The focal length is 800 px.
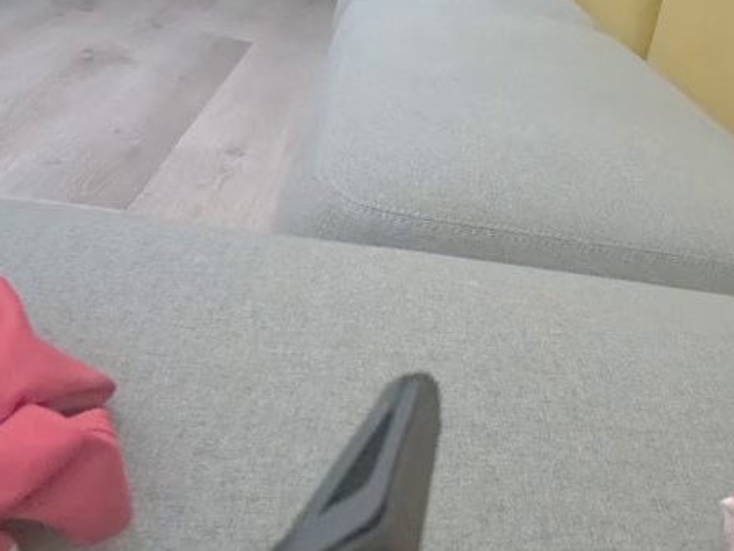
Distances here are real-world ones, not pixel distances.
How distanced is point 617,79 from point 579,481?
0.956 metres

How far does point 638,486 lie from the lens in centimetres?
29.9

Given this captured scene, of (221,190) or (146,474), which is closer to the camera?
(146,474)

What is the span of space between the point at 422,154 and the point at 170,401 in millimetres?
432

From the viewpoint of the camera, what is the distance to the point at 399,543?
85 millimetres

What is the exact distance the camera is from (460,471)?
0.301 meters

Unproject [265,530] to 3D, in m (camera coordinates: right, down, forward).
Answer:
(-0.032, 0.083, 0.272)

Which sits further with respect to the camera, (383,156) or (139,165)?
(139,165)

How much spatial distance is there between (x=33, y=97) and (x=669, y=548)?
5.610 feet

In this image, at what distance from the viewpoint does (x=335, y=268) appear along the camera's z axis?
461 mm

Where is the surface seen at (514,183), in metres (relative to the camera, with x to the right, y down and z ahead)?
(0.126, -0.081, 0.693)

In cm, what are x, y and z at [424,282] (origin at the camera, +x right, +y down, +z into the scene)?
(3.2, 0.3, 45.7)

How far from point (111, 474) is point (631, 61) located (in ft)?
4.184

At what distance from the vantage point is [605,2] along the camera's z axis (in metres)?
1.909

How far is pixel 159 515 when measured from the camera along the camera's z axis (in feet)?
0.912

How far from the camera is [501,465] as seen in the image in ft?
1.003

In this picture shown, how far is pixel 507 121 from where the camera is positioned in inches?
31.53

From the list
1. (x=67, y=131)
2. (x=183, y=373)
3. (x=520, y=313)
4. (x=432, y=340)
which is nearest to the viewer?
(x=183, y=373)

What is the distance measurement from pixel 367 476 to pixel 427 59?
3.131ft

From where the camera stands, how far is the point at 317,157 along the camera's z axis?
754mm

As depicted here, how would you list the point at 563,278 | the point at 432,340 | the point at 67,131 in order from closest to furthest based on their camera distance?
the point at 432,340
the point at 563,278
the point at 67,131

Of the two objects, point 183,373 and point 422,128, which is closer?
point 183,373

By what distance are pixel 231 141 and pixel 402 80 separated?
0.854 m
